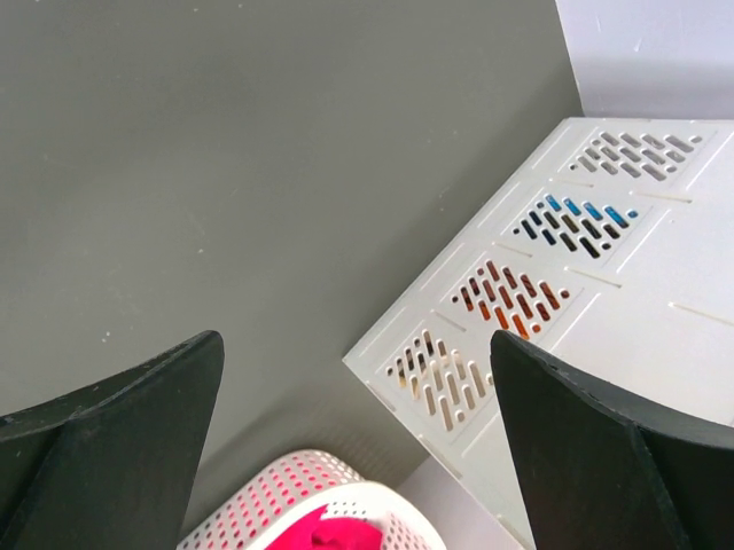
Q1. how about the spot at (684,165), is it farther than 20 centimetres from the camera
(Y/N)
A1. Y

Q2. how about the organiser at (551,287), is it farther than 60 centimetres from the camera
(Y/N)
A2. N

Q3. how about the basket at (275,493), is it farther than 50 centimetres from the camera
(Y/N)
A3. N

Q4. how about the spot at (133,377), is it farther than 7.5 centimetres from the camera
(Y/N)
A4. Y

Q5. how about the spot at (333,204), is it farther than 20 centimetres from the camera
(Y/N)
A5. Y

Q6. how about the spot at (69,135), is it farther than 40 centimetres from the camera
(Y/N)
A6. N

